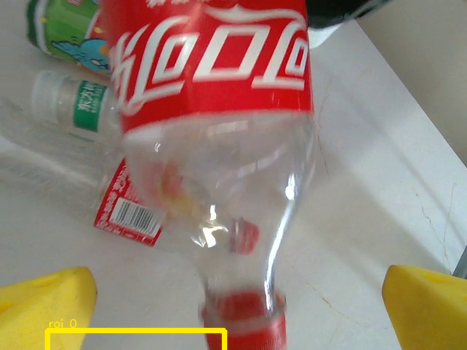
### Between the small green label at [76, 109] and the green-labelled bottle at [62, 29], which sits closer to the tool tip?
The small green label is nearer.

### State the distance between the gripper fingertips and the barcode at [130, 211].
roughly 12.8 cm

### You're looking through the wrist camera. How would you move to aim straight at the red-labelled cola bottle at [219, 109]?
Move 0.6 cm left and 5.4 cm up.

